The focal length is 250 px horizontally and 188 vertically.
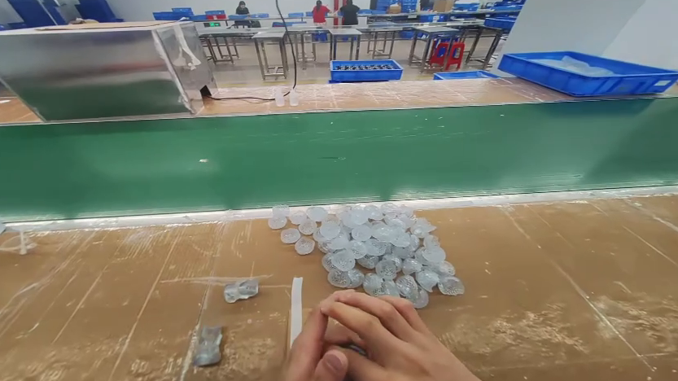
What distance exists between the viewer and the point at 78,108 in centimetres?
97.7

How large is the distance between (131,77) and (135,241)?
2.786ft

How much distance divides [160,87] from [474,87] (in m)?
1.42

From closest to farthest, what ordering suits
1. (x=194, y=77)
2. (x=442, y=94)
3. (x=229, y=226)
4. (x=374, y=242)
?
(x=374, y=242), (x=229, y=226), (x=194, y=77), (x=442, y=94)

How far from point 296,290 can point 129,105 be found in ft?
3.84

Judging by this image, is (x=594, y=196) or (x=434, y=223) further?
(x=594, y=196)

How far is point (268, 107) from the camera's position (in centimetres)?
100.5

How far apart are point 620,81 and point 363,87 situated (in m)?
1.08

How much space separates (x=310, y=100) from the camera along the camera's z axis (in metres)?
1.02

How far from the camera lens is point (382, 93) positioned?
1106 millimetres

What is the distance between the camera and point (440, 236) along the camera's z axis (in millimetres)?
536

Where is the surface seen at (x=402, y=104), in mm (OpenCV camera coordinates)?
(267, -478, 1023)

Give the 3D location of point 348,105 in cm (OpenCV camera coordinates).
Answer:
(4.2, -46.5, 99.5)

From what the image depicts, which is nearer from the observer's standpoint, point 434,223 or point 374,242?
point 374,242

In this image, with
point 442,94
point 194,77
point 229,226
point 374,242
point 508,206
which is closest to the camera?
point 374,242

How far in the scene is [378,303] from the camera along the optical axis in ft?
0.87

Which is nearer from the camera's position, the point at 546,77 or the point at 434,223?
the point at 434,223

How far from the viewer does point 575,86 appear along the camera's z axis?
1.11 meters

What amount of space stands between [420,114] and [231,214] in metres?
0.82

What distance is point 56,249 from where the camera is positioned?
499mm

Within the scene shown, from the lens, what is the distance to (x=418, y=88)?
1175 mm

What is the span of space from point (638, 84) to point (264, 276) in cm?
177.4

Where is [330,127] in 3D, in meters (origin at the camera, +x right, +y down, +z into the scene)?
(-0.031, -0.304, 0.883)
